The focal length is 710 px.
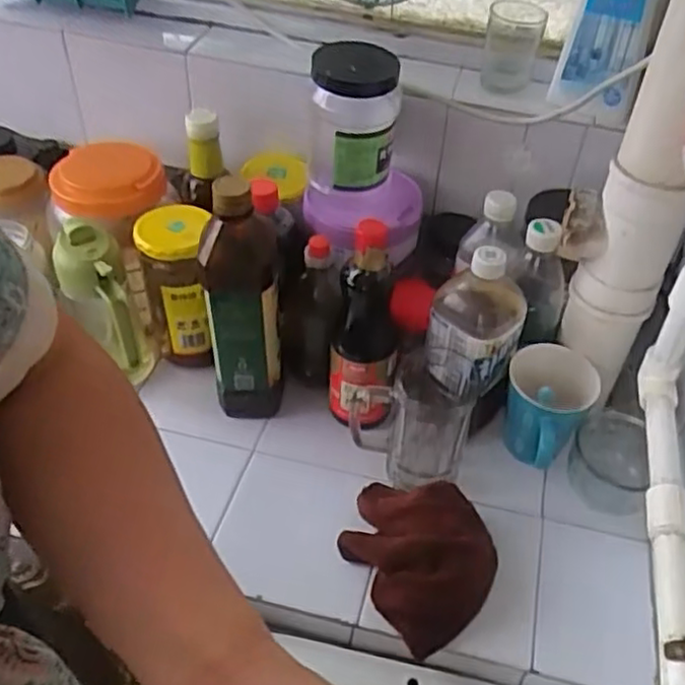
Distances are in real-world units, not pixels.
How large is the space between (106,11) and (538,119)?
1.645 ft

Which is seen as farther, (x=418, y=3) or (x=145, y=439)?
(x=418, y=3)

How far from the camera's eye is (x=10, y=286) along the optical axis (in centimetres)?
35.4

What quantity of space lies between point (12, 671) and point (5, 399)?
0.594 ft

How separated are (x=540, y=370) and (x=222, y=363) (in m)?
0.32

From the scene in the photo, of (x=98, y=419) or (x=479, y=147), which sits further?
(x=479, y=147)

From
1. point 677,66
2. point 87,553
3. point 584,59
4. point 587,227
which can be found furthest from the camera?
point 584,59

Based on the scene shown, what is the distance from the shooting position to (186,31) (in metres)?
0.83

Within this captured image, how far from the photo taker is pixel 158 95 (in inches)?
32.35

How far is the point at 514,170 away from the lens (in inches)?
29.15

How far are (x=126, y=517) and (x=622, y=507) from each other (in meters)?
0.49

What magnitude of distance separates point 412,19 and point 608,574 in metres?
0.62

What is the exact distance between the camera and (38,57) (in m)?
0.84

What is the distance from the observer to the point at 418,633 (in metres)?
0.59

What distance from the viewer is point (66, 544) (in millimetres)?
362

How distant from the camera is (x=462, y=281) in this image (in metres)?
0.66

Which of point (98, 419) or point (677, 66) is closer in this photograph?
point (98, 419)

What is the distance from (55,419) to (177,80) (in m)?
0.55

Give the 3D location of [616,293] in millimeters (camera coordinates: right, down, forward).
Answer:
(255, -45, 640)

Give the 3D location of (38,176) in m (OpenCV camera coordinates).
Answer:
(-0.358, -0.197, 0.851)

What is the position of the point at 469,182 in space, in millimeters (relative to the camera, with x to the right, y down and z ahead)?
(141, -178, 769)

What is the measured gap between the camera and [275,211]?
734 millimetres

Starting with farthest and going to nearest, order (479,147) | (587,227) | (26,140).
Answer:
(26,140) → (479,147) → (587,227)
